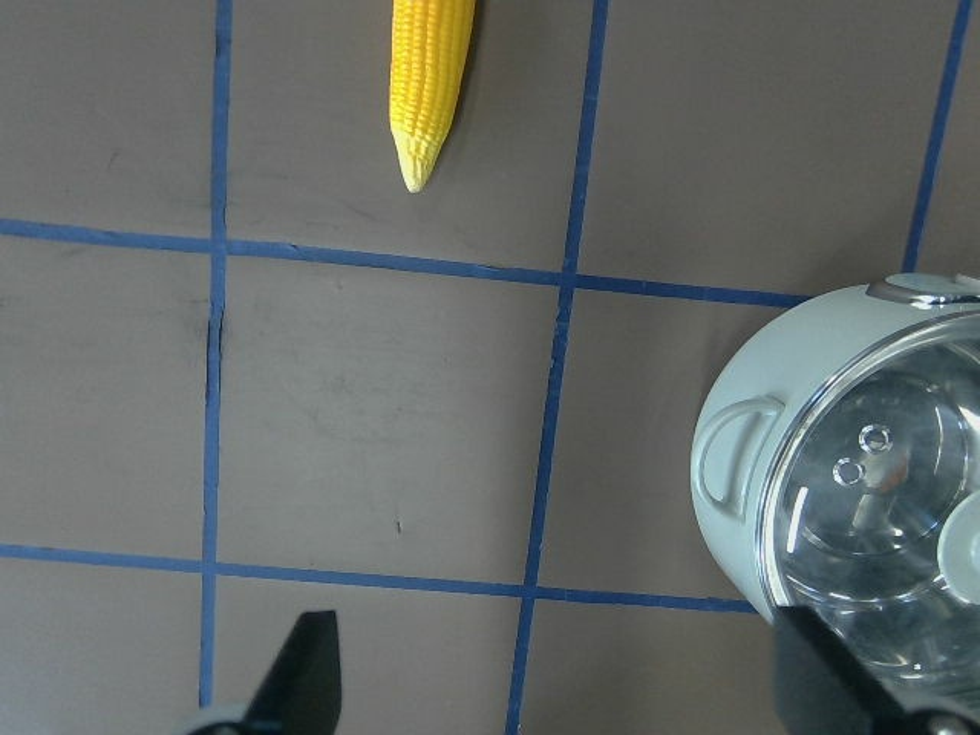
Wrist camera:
Q: Give the lateral move that would center the gripper on the lid at (873, 506). I need it in centimeters.
A: Estimate: 24.6cm right.
Q: How far does the hand have to reach forward to get level with the lid at (873, 506)? I need it in centimeters.
A: Something like 31.6cm.
